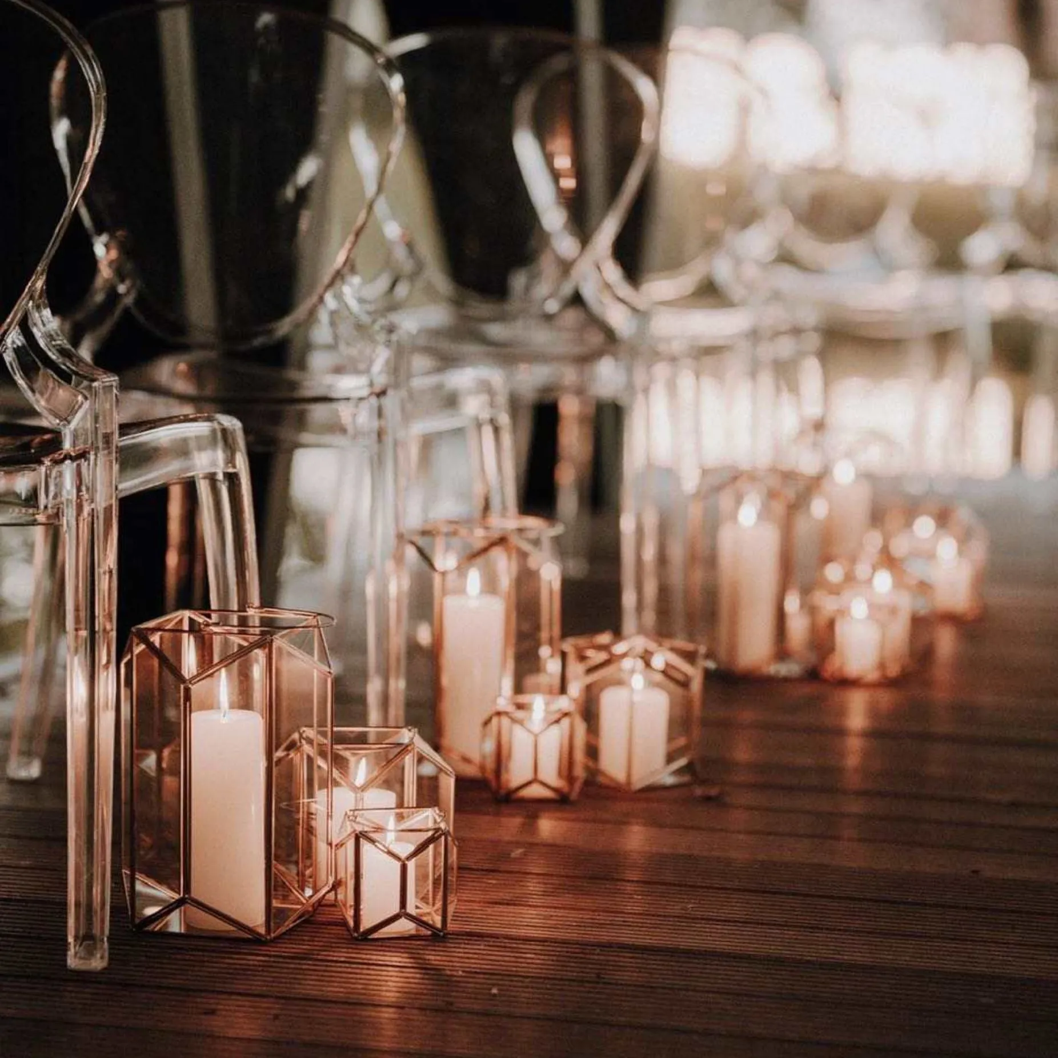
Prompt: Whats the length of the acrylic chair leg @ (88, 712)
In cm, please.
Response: 42.0 cm

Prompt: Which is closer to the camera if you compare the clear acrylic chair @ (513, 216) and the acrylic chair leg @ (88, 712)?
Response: The acrylic chair leg

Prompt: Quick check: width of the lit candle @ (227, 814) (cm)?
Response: 5.9 cm

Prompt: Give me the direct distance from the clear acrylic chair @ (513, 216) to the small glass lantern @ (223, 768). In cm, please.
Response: 147.6 cm

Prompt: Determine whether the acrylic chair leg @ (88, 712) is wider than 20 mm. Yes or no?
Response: Yes

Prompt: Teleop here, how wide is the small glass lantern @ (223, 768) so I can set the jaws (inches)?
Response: 6.8 in

